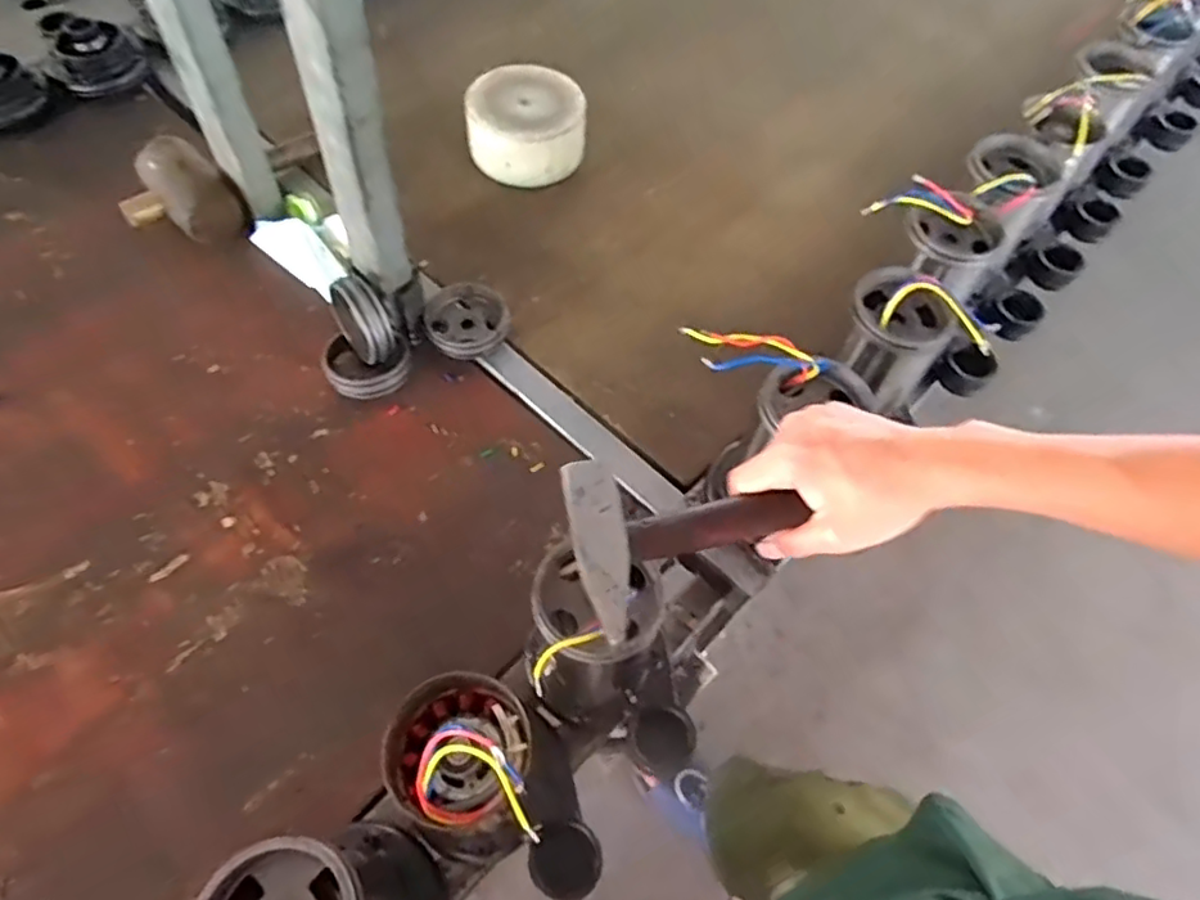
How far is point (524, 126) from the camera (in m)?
0.895
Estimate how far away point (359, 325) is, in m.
0.724
